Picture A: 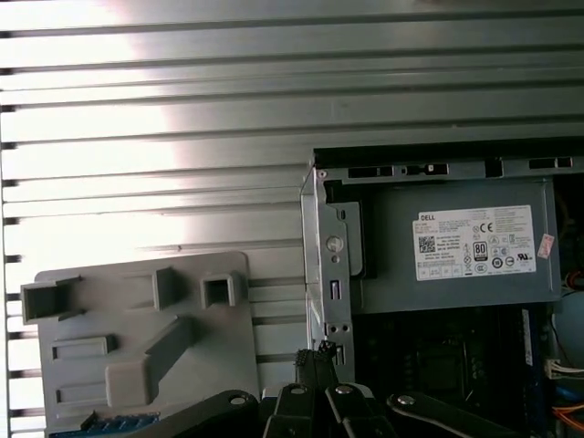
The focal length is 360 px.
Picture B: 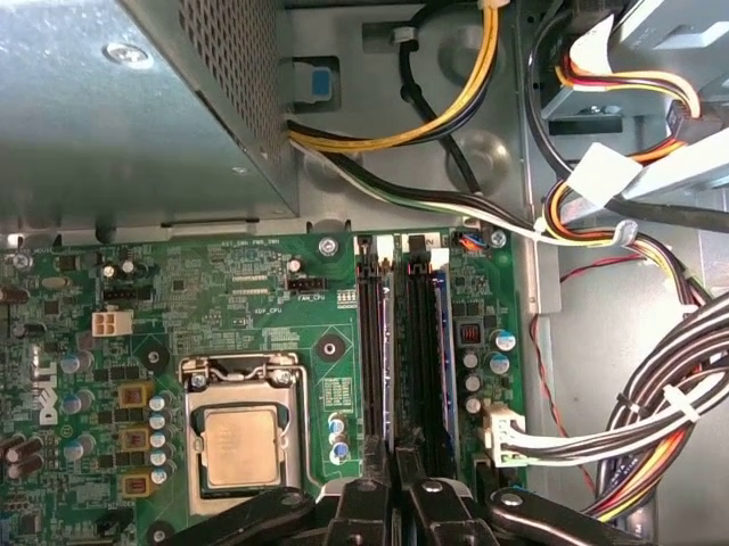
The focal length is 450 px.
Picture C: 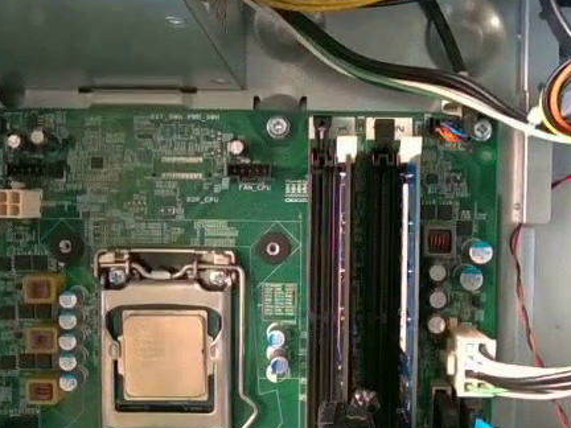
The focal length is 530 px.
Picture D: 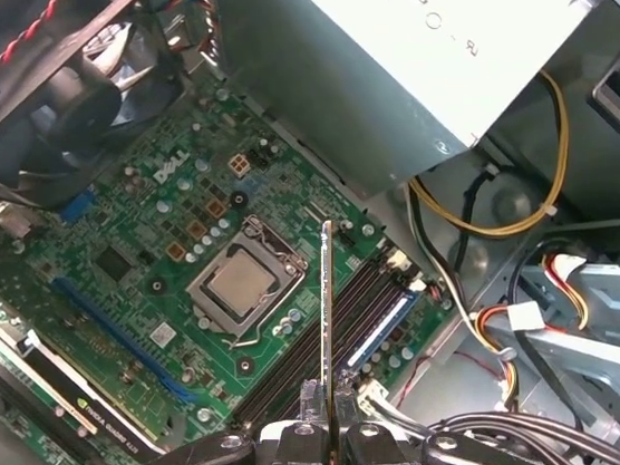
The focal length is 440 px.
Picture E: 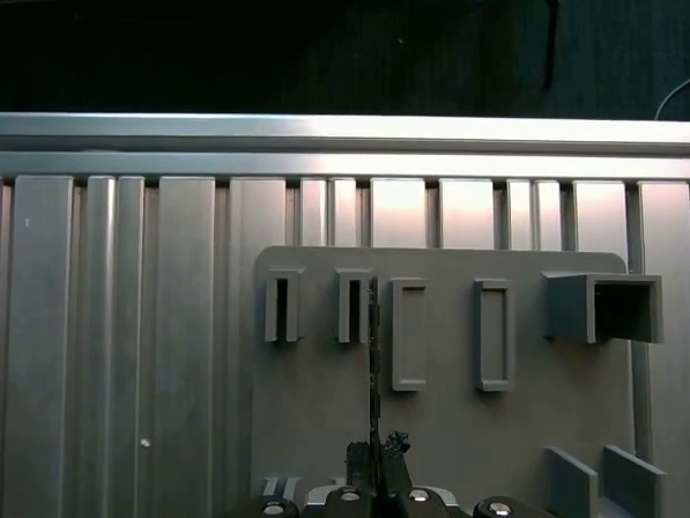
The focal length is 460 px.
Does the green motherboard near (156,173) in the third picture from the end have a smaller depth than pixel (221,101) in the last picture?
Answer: yes
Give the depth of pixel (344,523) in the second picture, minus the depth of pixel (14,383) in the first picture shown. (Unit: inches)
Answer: -11.2 in
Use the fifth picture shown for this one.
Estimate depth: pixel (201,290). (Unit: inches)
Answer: roughly 9.9 in
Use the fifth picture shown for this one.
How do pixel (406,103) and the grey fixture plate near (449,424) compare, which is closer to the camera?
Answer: the grey fixture plate near (449,424)
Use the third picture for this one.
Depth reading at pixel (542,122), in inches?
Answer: roughly 6.7 in
